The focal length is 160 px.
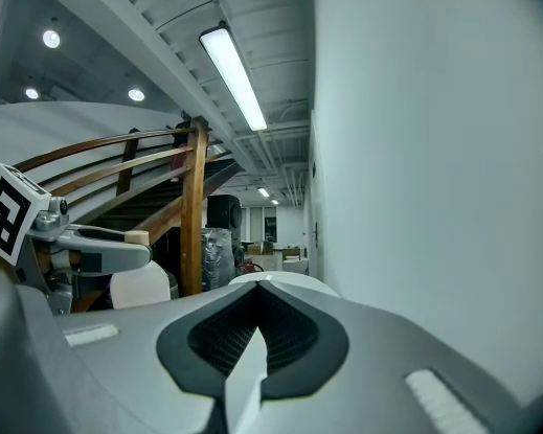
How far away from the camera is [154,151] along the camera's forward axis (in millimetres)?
2166

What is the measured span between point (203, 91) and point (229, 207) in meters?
1.744

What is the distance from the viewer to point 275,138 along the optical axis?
1922 mm

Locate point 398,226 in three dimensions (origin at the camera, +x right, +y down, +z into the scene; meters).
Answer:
(0.258, 0.022, 0.283)

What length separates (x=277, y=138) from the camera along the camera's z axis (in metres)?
1.923

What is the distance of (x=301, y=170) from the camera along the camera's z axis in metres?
2.875

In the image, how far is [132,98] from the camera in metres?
1.605

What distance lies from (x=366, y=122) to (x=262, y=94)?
1.526 metres

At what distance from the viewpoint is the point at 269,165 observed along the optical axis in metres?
2.793

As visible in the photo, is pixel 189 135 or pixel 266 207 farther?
pixel 266 207

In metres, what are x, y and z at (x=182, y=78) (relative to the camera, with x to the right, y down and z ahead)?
(-0.733, -1.153, 0.954)

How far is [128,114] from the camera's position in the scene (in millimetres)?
1613

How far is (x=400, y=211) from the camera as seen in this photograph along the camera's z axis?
27.4 cm

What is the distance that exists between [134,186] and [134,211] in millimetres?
865

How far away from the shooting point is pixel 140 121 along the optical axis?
6.077 ft

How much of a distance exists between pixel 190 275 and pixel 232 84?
1.638 m

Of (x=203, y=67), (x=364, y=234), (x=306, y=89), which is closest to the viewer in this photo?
(x=364, y=234)

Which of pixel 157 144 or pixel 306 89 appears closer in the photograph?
pixel 306 89

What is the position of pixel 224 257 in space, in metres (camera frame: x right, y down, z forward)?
(-0.588, 0.519, 1.944)

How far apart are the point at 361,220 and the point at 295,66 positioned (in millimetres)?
1465

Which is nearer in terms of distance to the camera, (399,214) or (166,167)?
(399,214)

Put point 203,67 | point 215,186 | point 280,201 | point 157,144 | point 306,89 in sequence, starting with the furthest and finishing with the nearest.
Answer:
point 280,201, point 157,144, point 215,186, point 306,89, point 203,67

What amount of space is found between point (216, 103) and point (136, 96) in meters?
1.595
